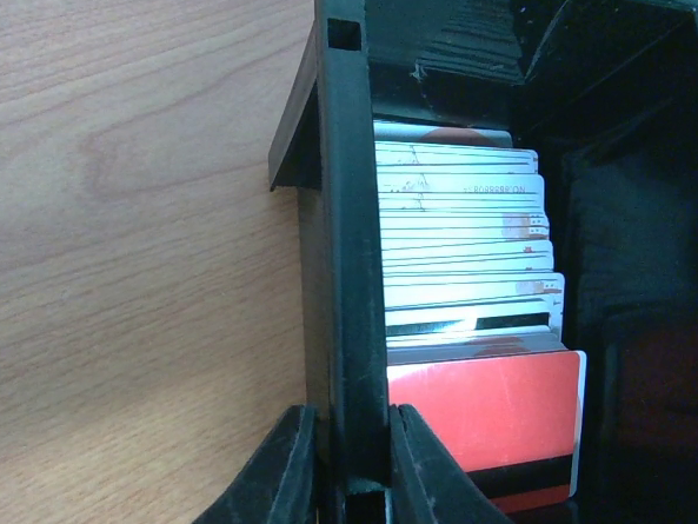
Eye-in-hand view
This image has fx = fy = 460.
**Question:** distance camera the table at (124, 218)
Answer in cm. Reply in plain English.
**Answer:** I'd estimate 15 cm.

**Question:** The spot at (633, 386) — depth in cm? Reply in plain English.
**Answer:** Roughly 15 cm from the viewpoint.

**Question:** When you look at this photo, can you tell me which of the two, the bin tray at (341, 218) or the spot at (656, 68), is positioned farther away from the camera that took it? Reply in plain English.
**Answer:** I think the spot at (656, 68).

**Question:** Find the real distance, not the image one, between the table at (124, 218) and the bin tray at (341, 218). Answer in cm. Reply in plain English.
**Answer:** Looks like 9 cm.

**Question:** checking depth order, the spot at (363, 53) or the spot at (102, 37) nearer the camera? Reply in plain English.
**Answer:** The spot at (363, 53), I think.

